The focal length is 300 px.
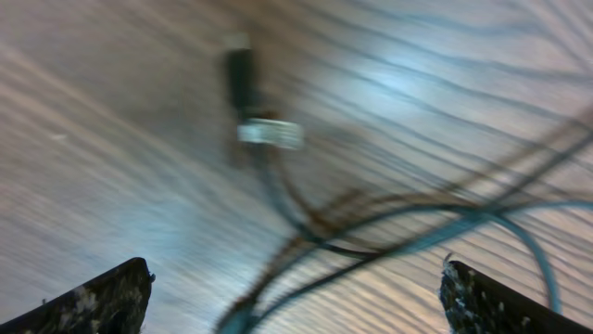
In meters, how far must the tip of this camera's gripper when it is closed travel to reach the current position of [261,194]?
0.05

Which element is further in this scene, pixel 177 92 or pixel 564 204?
pixel 564 204

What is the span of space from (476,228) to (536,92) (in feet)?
0.22

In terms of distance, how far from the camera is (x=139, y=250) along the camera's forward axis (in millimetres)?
145

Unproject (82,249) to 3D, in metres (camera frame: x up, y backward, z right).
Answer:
(-0.039, -0.144, -0.104)

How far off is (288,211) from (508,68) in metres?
0.11

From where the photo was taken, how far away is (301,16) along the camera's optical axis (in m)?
0.11

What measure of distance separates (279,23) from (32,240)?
0.496ft

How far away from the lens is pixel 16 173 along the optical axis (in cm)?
13.0

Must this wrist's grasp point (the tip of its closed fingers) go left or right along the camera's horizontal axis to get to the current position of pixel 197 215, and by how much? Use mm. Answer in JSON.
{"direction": "left", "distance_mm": 45}

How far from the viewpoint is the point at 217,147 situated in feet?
0.42

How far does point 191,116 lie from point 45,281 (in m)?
0.12

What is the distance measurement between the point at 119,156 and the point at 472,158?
15.5 centimetres

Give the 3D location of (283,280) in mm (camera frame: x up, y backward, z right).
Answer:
(-58, -153, -7)

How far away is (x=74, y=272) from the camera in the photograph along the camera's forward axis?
148 millimetres

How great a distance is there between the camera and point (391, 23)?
0.11 meters

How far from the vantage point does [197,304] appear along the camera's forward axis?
15.7 centimetres

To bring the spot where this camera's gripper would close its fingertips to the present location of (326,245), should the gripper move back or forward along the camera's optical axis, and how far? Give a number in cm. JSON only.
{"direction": "forward", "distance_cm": 5.2}

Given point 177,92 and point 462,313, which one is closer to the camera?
point 462,313

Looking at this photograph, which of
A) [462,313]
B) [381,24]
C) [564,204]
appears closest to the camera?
[462,313]

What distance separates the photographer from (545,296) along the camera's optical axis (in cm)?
16.2

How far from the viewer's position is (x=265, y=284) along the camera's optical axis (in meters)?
0.15

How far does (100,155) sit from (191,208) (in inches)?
1.74

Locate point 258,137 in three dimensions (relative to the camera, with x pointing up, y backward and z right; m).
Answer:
(0.013, -0.128, -0.017)

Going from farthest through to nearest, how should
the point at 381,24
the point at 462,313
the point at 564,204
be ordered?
the point at 564,204 > the point at 381,24 > the point at 462,313

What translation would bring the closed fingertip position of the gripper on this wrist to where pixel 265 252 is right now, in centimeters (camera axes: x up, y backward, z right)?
(-0.8, -5.2, -1.5)

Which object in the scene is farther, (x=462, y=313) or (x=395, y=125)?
(x=395, y=125)
